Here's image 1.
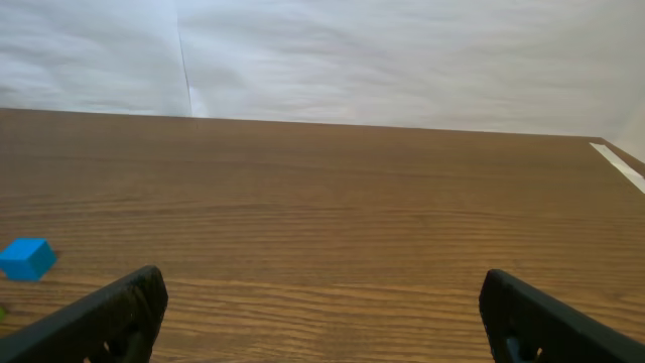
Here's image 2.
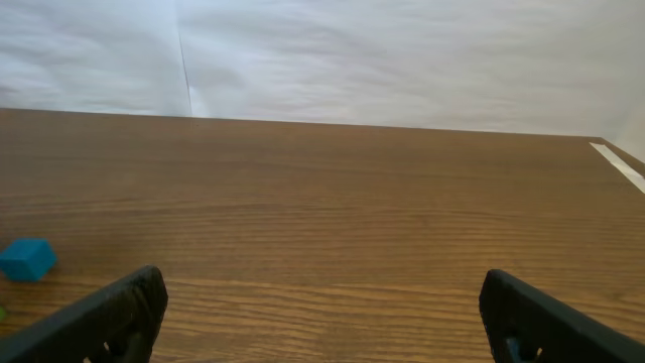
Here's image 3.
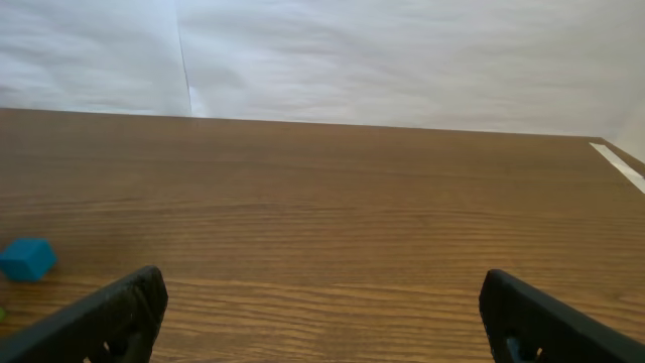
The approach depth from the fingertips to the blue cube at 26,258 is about 14.5 cm.
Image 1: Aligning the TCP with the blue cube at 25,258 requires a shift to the left.
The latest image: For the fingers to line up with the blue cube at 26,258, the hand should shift 26.3 cm to the left.
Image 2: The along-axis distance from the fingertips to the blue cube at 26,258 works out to 14.5 cm.
